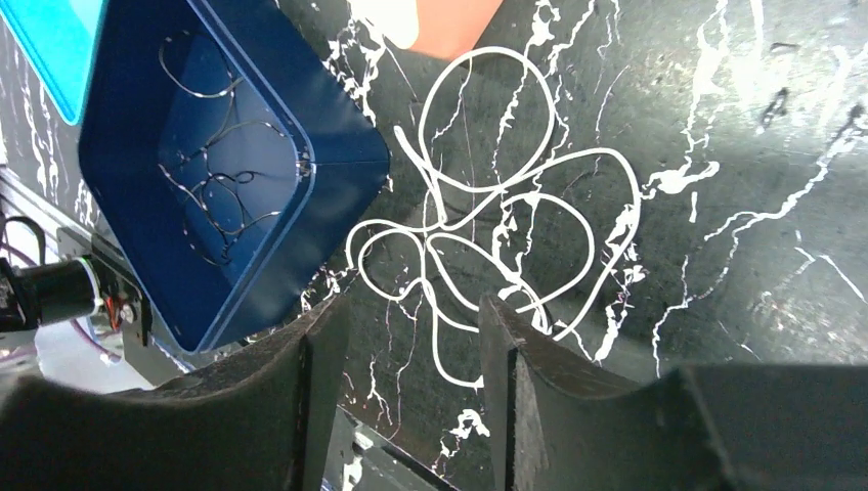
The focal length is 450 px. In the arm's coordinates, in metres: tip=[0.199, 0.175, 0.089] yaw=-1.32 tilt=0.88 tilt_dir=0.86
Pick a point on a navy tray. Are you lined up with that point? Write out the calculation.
Navy tray: pixel (320, 168)
Spot straight below the gripper: (508, 261)
Gap right in the image ≈ -0.068 m
Gap up in the image ≈ 0.044 m
Image right, in the arm's axes = (cos(yaw), sin(yaw)) = (cos(-1.32), sin(-1.32)) = (0.248, -0.969)
Image up, in the arm's axes = (-sin(yaw), cos(yaw)) = (0.969, 0.248)
Move = gap right × image right + gap up × image up = -0.068 × (0.248, -0.969) + 0.044 × (0.969, 0.248) = (0.026, 0.077) m
Target = tip + move = (0.199, 0.175) + (0.026, 0.077) = (0.225, 0.252) m
Length of the move = √(0.026² + 0.077²) = 0.081 m
Lined up (within 0.02 m)? 0.081 ≥ 0.02, so no
